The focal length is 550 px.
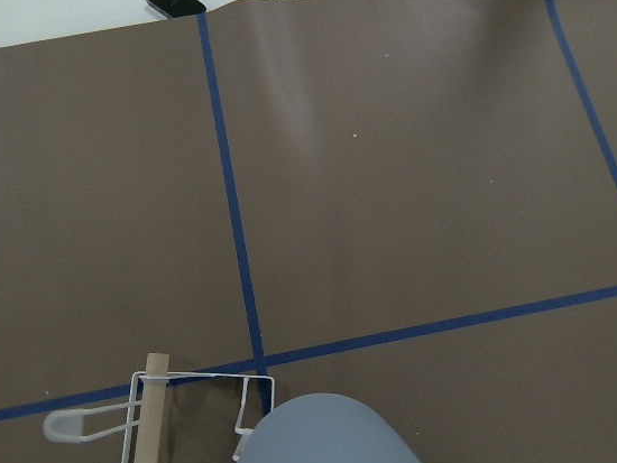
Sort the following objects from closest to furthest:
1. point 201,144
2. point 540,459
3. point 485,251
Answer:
point 540,459, point 485,251, point 201,144

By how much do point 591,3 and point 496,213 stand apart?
27.7 cm

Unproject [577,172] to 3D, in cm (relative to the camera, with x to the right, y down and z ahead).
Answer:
(27.1, -6.0, 53.3)

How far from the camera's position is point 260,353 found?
0.508 meters

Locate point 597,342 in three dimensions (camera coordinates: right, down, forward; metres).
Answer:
(0.268, 0.103, 0.488)

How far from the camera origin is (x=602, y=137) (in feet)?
1.781

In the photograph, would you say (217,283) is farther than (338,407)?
Yes

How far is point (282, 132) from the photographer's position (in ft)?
1.855

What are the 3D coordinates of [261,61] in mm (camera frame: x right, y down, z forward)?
(-49, -181, 589)

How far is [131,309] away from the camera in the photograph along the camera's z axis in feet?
1.731

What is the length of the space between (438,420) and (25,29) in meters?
0.656

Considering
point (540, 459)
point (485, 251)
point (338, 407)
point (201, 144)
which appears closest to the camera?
point (338, 407)

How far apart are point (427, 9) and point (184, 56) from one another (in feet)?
0.884

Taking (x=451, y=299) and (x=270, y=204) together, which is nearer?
(x=451, y=299)

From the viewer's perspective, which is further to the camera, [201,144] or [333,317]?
[201,144]

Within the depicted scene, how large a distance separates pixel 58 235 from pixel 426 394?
1.248 feet

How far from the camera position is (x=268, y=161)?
0.558 m

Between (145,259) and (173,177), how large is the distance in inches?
3.38

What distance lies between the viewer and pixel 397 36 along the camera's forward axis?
588mm

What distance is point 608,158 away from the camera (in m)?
0.536

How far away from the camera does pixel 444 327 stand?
0.503m

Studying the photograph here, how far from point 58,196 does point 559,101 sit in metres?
0.519

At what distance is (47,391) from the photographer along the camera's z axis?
0.513 metres
